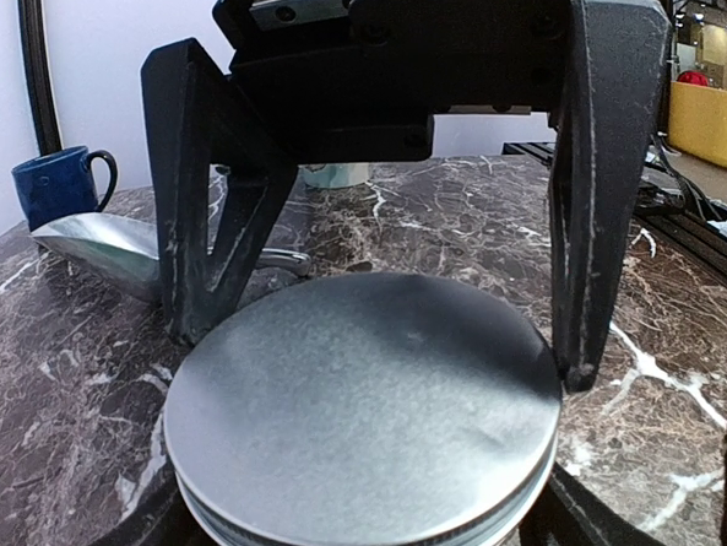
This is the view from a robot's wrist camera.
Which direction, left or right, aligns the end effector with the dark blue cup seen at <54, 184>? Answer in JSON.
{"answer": "left"}

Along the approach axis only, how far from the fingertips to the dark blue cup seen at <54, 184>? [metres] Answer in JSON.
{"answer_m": 0.270}

